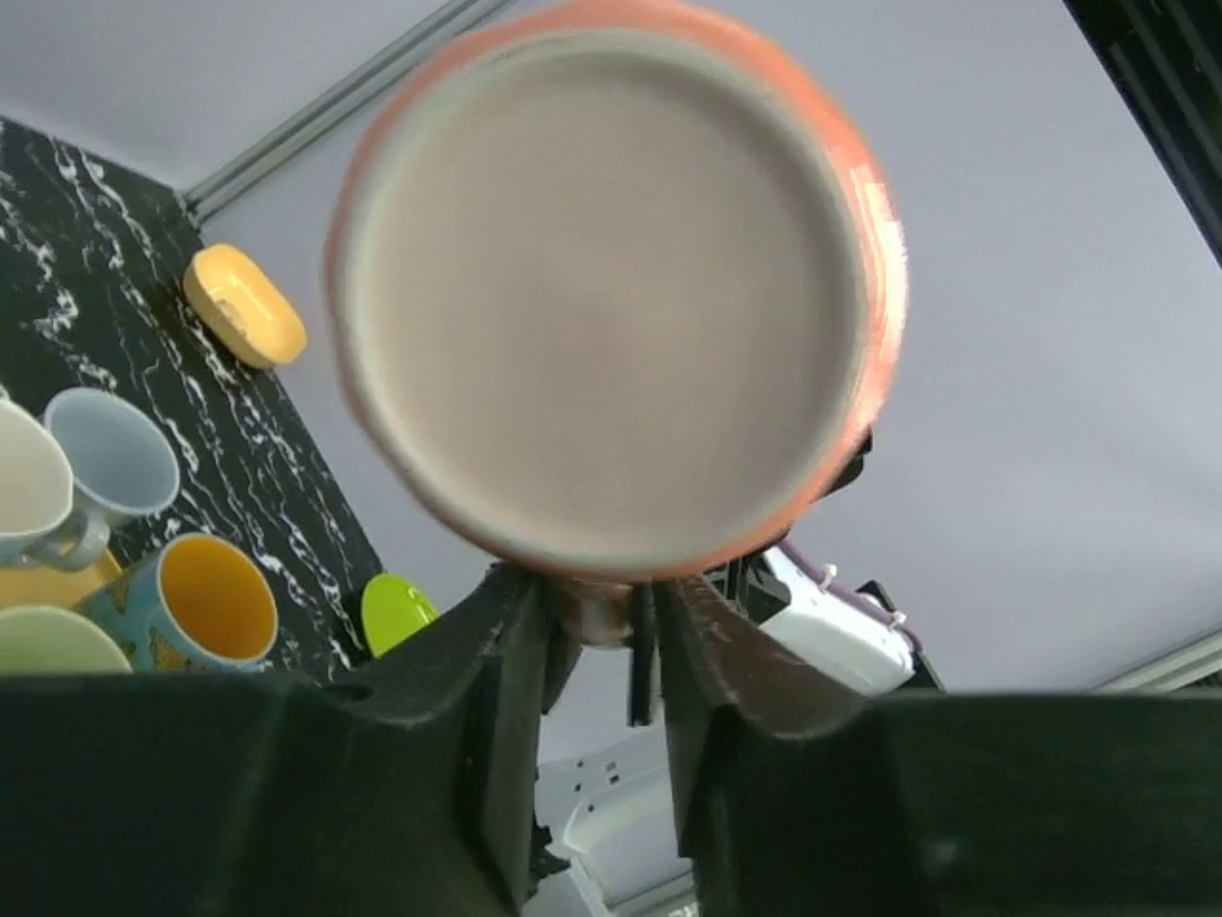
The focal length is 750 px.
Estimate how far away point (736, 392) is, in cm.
10.9
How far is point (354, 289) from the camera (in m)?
0.104
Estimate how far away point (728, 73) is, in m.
0.095
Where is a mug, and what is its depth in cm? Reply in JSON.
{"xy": [193, 606], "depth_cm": 46.8}
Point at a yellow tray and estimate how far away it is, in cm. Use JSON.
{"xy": [41, 583], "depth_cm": 46.3}
